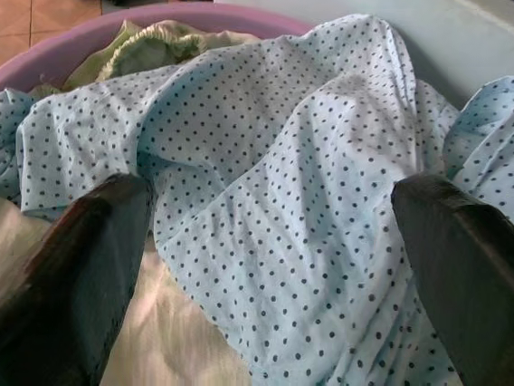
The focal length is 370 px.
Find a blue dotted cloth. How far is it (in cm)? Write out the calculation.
Position in the image: (299, 178)
Endpoints: (245, 45), (245, 360)
Apparent span = 360 − 45 = 315 px
Actual span ≈ 15.1 cm
Depth = focal length × actual span / apparent span = 370 × 15.1 / 315 = 17.7 cm
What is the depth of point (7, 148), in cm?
17.8
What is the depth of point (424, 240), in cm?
8.7
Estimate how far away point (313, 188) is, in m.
0.16
